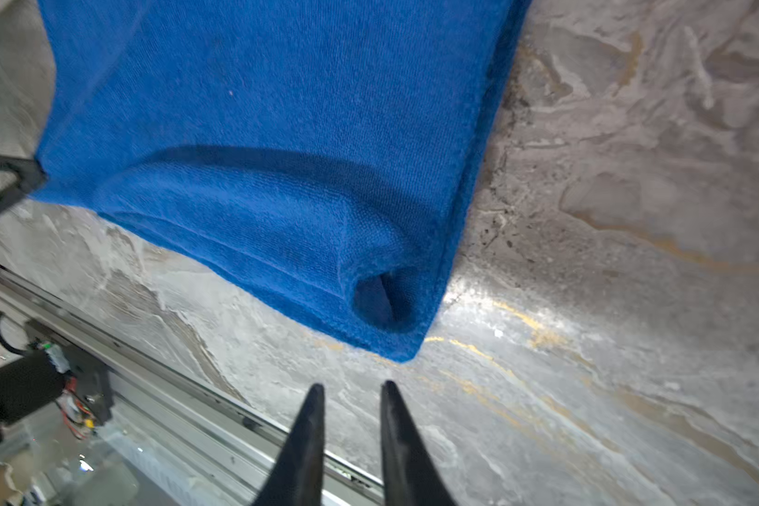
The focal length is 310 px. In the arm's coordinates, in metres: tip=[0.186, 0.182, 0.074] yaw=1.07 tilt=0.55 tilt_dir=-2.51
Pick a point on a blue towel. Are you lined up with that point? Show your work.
Blue towel: at (279, 90)
Going straight down, the gripper lands at: (405, 319)
Offset right in the picture ≈ -0.063 m
Offset up in the picture ≈ 0.093 m
Picture right, in the arm's axes = (cos(yaw), sin(yaw)) = (cos(1.07), sin(1.07)) = (0.480, 0.877)
Picture up, in the arm's axes = (-sin(yaw), cos(yaw)) = (-0.877, 0.480)
Move = offset right * picture right + offset up * picture up = -0.063 * (0.480, 0.877) + 0.093 * (-0.877, 0.480) = (-0.112, -0.011) m
New position = tip + move = (0.186, 0.182) + (-0.112, -0.011) = (0.074, 0.171) m
Length of the move = sqrt((-0.112)^2 + (-0.011)^2) = 0.113 m
Lined up (within 0.02 m)? 0.113 >= 0.02, so no
